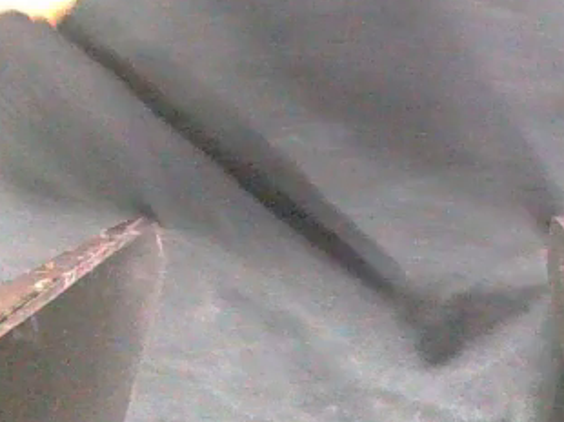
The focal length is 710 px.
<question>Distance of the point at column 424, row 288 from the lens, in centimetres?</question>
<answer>The point at column 424, row 288 sits about 18.6 cm away.</answer>
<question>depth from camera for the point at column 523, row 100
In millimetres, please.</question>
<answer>162 mm.</answer>
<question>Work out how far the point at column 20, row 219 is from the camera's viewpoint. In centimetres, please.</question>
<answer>Looks like 17.6 cm.</answer>
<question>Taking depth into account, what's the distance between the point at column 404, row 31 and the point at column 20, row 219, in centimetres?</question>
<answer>I'd say 9.9 cm.</answer>
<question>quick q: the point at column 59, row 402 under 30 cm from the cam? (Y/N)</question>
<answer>Y.</answer>
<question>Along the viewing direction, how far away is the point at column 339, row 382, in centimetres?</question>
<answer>Roughly 20.0 cm.</answer>
